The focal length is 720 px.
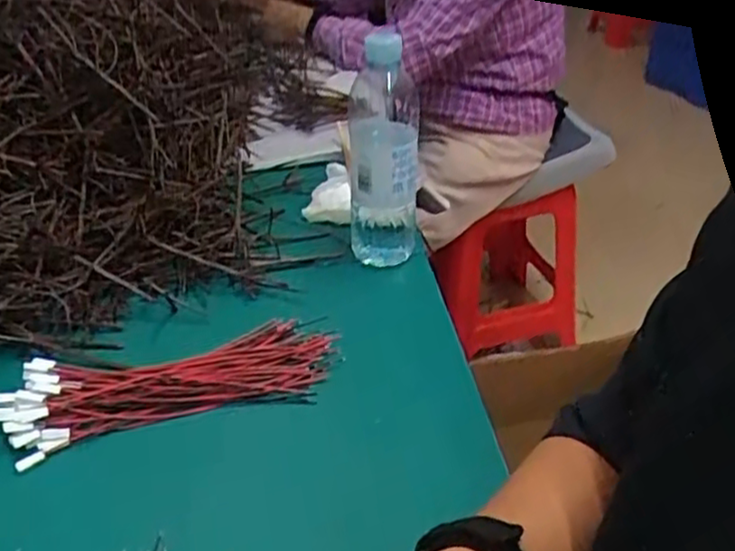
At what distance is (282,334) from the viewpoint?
62.7 centimetres

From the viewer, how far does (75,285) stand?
2.099 ft

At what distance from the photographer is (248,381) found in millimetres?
588

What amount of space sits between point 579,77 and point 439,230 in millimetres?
546

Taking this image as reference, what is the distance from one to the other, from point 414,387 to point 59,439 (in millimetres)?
293

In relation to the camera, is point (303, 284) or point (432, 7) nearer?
point (303, 284)

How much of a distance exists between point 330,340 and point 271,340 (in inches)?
2.01

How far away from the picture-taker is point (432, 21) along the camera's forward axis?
129.0cm

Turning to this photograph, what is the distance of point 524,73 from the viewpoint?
1.408 metres

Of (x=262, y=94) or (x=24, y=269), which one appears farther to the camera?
(x=262, y=94)

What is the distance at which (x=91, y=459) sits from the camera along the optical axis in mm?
541

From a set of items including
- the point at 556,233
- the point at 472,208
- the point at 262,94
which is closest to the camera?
the point at 262,94

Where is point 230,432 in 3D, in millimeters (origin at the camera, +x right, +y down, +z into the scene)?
(-108, 123, 566)

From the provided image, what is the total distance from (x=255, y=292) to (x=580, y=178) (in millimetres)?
1133

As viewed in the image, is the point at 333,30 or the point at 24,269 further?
the point at 333,30

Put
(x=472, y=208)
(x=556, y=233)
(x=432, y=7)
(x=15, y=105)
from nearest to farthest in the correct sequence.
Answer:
(x=15, y=105) → (x=432, y=7) → (x=472, y=208) → (x=556, y=233)

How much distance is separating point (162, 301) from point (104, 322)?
5.5 centimetres

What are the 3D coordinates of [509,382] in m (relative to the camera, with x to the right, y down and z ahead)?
(0.246, 0.185, 1.246)

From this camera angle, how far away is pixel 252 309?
27.47 inches

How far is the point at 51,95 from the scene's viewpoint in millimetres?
675

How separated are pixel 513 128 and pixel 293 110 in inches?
22.60

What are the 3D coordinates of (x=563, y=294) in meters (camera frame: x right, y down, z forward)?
(0.462, 0.044, 1.692)

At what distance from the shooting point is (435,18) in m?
1.282
